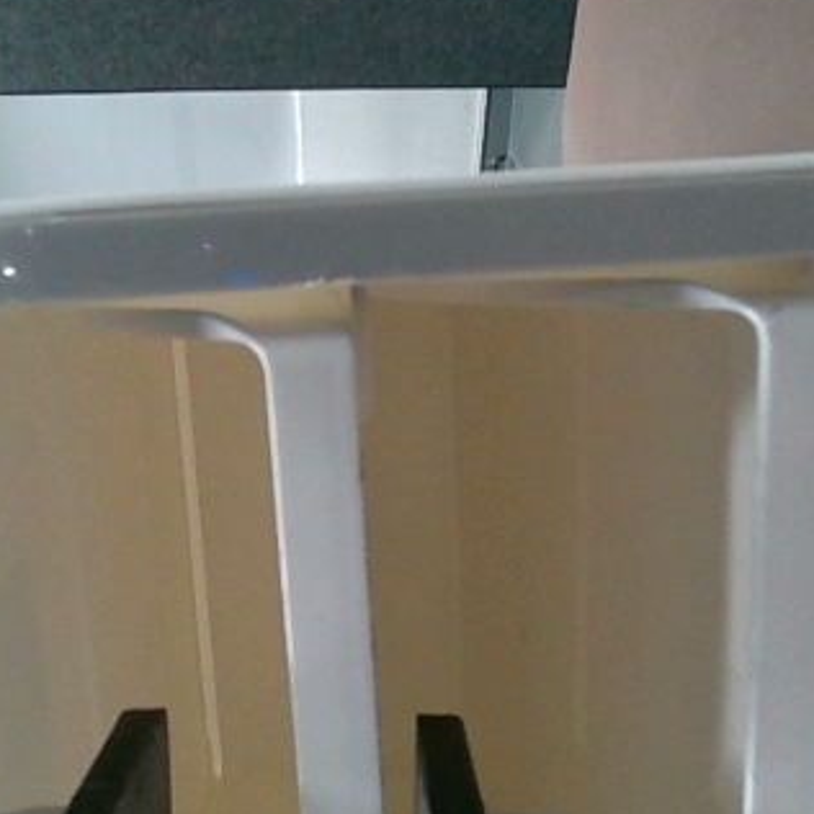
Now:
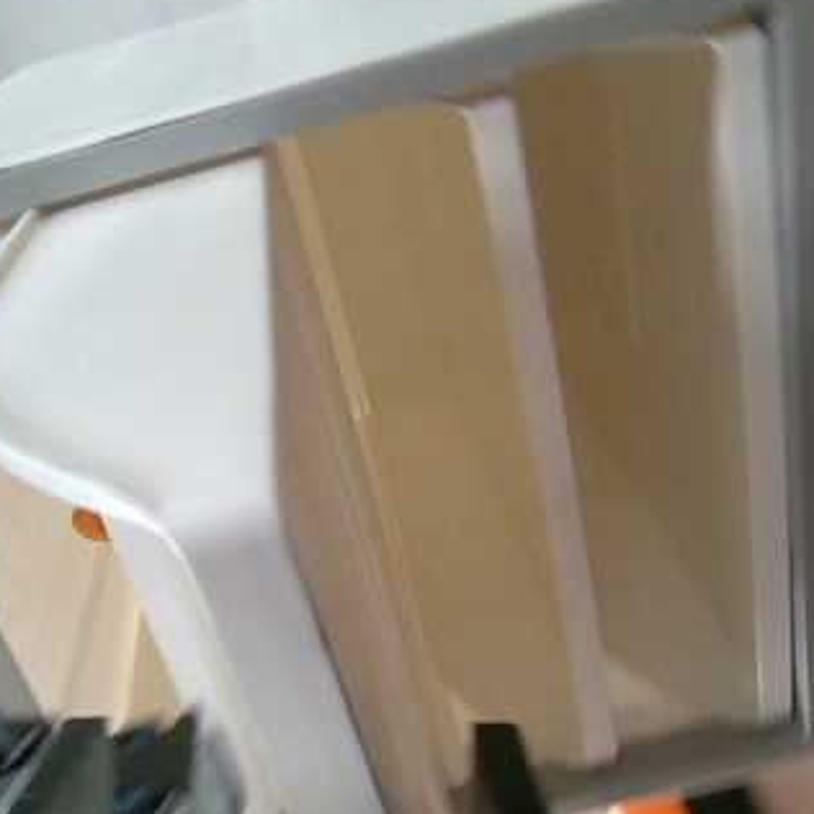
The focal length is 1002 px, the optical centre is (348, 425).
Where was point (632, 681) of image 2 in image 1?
out of view
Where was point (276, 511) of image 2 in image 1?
moved
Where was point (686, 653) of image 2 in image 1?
out of view
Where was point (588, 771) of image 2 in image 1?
out of view
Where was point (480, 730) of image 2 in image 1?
on the gripper
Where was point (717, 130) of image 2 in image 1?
out of view
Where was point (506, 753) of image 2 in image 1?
on the gripper
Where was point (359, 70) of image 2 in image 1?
[599, 177]
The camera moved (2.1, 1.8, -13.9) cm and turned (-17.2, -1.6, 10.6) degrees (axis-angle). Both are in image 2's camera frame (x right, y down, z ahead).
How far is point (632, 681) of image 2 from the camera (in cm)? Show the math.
Same point in image 1: out of view, so can't triangulate
Depth by eye ≈ 40.2 cm
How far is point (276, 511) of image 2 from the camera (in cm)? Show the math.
Same point in image 1: it moved, so can't triangulate
Depth by eye ≈ 12.8 cm
